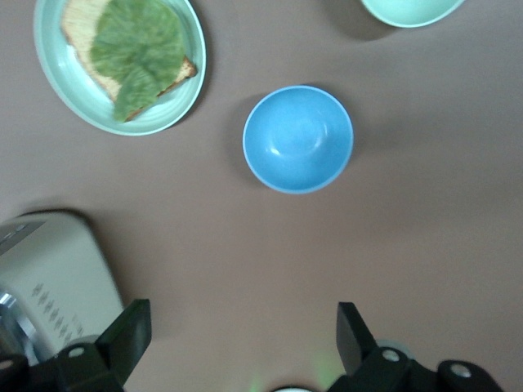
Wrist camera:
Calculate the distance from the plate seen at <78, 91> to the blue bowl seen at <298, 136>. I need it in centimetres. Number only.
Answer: 29
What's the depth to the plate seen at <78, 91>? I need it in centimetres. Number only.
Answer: 40
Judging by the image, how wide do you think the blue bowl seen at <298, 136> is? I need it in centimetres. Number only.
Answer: 14
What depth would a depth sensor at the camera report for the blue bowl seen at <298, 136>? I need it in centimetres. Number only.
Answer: 43
